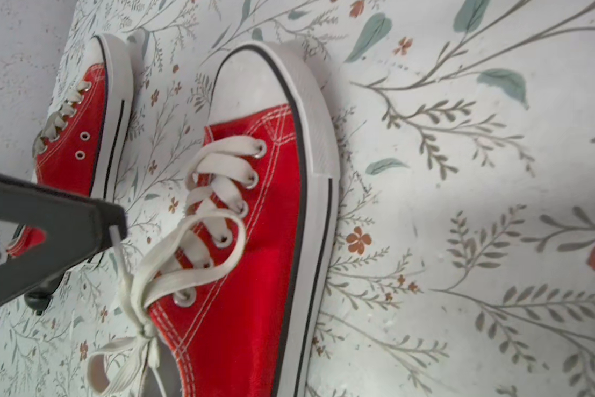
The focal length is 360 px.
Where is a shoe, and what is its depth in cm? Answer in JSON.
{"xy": [220, 298], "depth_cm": 16.6}
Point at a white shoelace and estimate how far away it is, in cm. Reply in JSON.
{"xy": [220, 162], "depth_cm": 18.5}
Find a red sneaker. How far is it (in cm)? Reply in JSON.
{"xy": [76, 148], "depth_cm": 36.1}
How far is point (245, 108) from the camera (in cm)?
20.3
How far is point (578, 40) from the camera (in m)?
0.147
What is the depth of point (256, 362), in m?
0.166
